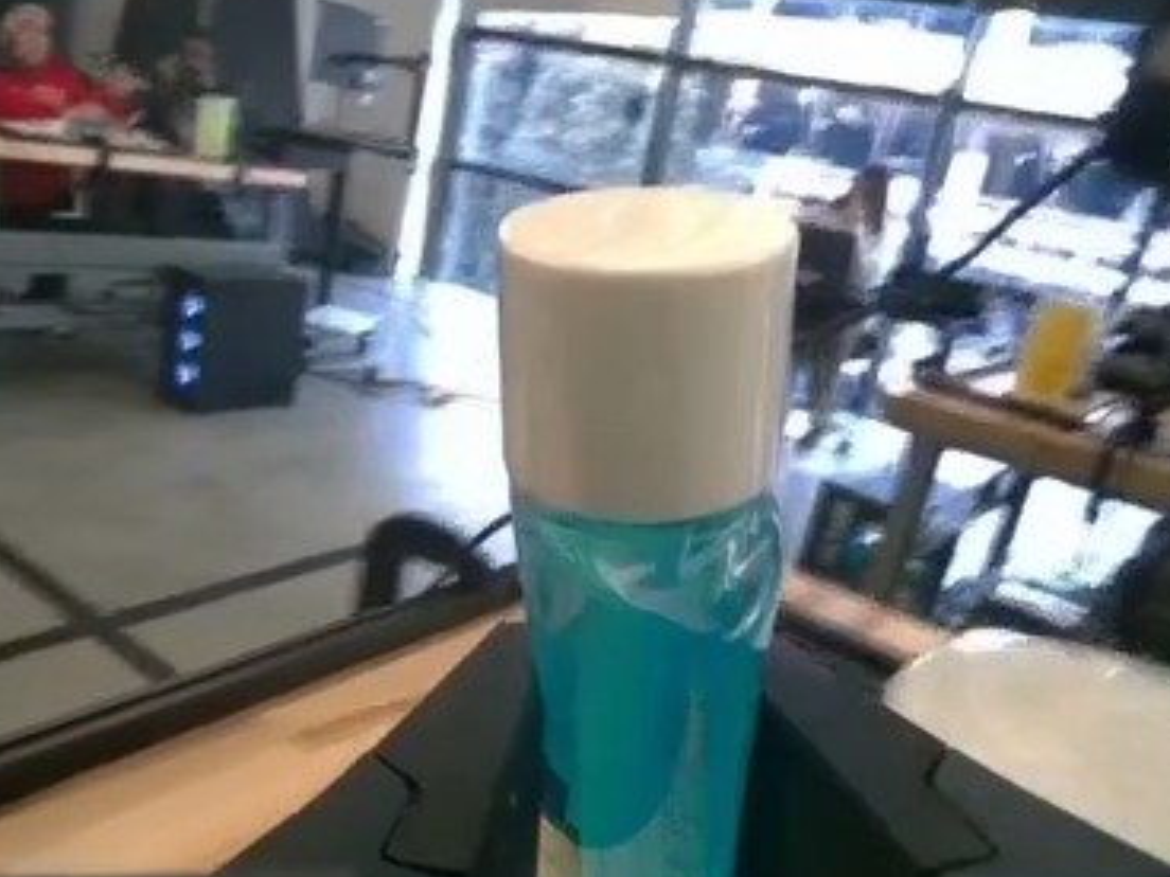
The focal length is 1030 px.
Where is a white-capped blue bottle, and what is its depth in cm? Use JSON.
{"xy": [646, 268], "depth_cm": 6.7}
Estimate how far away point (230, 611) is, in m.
2.364
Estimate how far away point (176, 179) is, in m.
3.536
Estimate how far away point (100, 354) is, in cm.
412.4
